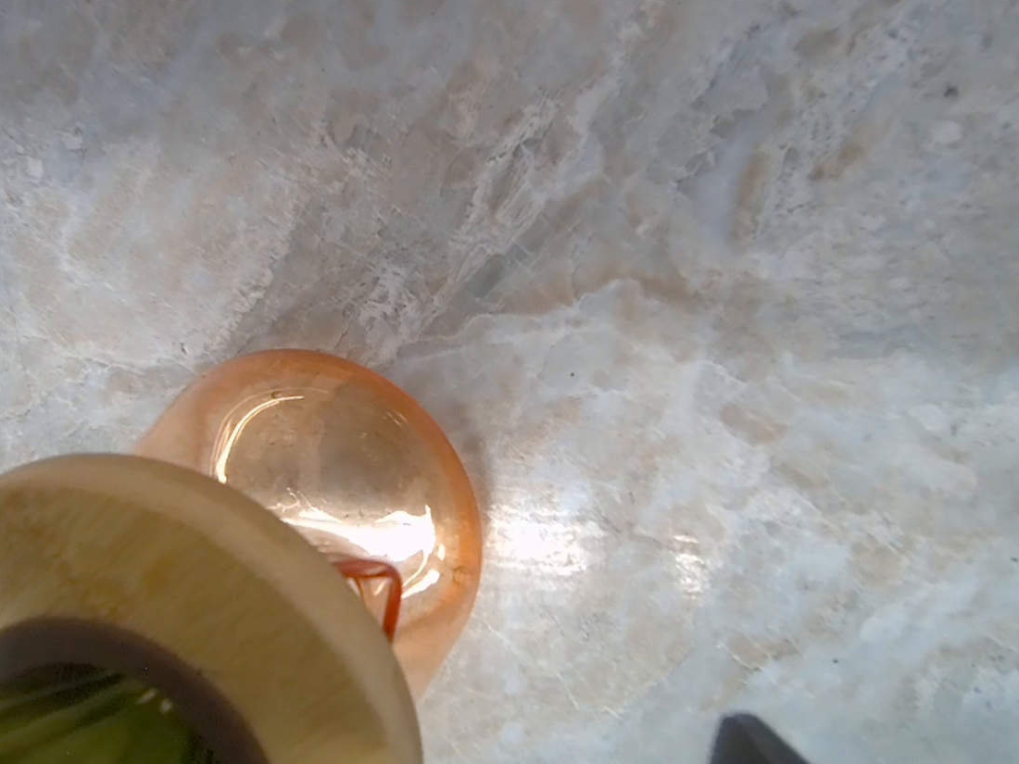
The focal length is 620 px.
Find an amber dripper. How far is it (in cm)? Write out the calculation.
Pixel: (293, 426)
Edge pixels: (211, 370), (473, 599)
Span in the image = √((473 − 211)² + (599 − 370)²) = 348 px
True span ≈ 10.4 cm
Depth = focal length × true span ÷ span in the image = 620 × 10.4 ÷ 348 = 18.5 cm
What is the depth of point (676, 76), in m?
0.148
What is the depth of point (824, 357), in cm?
15.7
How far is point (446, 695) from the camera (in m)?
0.205
